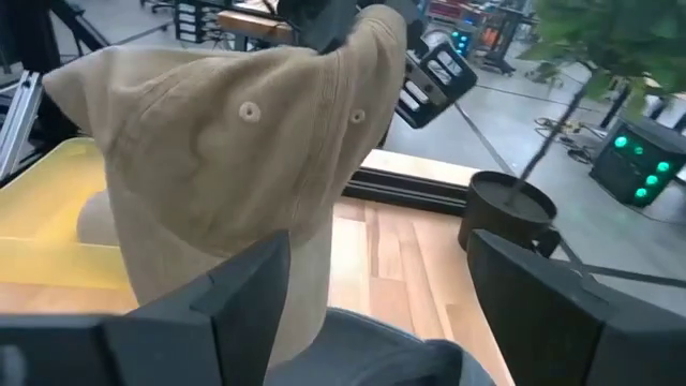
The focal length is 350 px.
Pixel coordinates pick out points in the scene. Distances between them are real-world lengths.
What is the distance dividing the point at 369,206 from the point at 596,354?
1.661 feet

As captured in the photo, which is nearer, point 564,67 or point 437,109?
point 437,109

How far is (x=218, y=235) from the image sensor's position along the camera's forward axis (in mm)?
148

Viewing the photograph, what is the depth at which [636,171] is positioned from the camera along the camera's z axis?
8.608 ft

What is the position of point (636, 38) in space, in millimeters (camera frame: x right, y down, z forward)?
(242, -125, 284)

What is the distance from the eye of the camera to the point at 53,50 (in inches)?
18.06

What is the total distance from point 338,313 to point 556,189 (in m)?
3.034

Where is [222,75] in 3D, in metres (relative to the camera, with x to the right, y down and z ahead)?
(-0.044, -0.042, 0.128)

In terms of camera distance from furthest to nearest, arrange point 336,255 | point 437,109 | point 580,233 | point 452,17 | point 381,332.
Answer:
point 452,17, point 580,233, point 336,255, point 381,332, point 437,109

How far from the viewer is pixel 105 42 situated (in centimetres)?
45.2

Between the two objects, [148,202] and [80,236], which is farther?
[80,236]

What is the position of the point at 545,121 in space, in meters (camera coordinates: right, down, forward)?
(2.340, -0.793, 3.973)

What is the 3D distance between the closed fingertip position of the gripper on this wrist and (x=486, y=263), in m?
0.033

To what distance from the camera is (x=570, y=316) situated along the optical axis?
0.064m

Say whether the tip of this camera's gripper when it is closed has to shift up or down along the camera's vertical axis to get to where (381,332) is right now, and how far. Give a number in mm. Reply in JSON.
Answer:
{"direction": "down", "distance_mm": 104}

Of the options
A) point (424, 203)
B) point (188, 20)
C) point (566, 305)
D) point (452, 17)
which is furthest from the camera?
point (452, 17)

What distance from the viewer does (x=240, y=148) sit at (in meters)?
0.134

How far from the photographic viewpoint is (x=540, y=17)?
1.090ft

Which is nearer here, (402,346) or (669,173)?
(402,346)

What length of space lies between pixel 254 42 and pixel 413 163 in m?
1.258

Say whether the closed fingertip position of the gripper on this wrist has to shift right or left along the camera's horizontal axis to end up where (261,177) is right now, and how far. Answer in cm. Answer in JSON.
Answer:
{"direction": "left", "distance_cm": 4.2}

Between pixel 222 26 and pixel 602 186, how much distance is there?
316.2 cm

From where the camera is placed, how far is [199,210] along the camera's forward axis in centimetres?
14.4

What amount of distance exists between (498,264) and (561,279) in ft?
0.053

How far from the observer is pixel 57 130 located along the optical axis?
515 millimetres

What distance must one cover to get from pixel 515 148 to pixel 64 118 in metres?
3.336

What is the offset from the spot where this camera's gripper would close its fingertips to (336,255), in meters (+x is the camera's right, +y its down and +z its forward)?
(-0.017, 0.066, 0.346)
